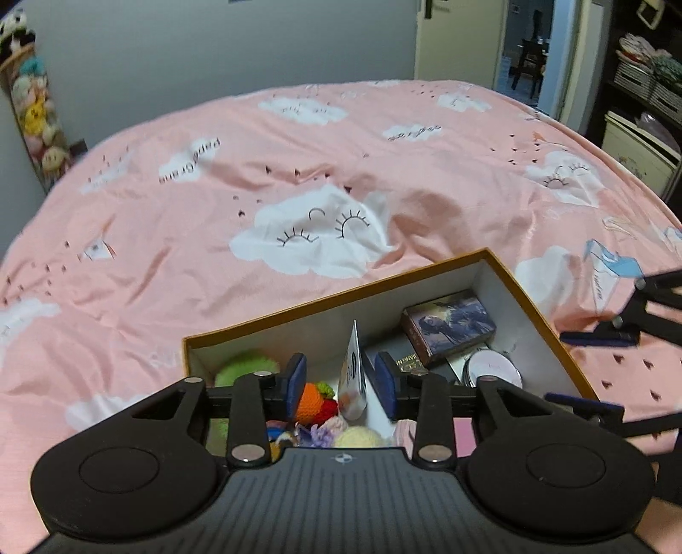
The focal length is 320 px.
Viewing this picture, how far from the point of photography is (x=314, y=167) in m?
0.55

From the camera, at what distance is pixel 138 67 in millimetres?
1206

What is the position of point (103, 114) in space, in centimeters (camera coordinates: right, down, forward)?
(-144.8, -103.4, 129.9)

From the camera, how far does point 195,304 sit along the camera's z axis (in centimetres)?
35.9

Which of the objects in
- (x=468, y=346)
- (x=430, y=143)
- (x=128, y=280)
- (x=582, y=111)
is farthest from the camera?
(x=582, y=111)

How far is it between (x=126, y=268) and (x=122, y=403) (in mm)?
233

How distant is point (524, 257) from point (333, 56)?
1855 mm

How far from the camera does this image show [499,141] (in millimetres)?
675

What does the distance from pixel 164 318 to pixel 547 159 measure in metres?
0.74

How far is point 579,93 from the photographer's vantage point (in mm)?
1286

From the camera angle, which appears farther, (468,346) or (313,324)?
(468,346)

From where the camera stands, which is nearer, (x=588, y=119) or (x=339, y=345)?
(x=339, y=345)

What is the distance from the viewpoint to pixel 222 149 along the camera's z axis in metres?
0.59

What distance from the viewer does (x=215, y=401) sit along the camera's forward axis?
89 mm

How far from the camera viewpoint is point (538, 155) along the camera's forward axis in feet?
1.82

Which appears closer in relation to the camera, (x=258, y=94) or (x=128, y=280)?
(x=128, y=280)

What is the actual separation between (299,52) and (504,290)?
190.6 cm

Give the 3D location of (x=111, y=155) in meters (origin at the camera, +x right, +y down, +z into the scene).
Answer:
(-0.729, -0.410, 0.743)

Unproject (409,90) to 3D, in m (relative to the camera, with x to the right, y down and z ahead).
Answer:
(0.248, -0.721, 1.001)

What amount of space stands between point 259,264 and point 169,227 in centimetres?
20.5

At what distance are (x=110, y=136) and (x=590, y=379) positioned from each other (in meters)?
2.31

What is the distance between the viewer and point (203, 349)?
238 mm

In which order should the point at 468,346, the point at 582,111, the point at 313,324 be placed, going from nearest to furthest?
the point at 313,324 < the point at 468,346 < the point at 582,111
